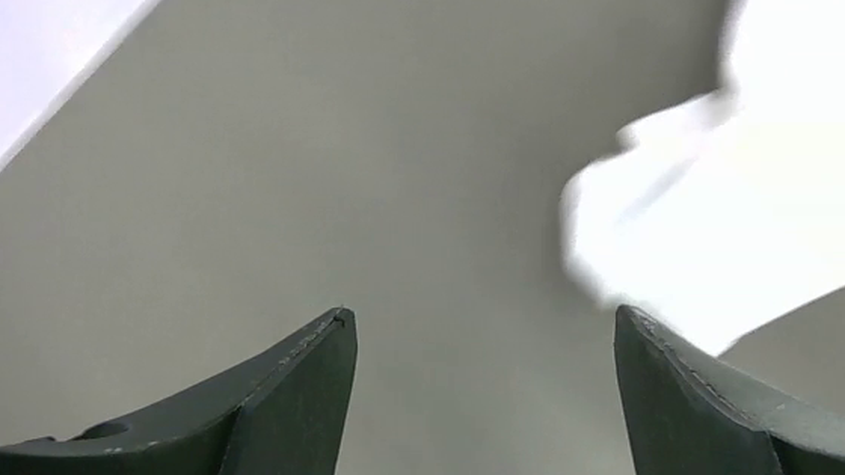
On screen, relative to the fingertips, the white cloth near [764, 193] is higher.
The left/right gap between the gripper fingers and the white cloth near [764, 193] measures 10.7 centimeters right.
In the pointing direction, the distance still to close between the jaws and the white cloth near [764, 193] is 7.8 centimeters.
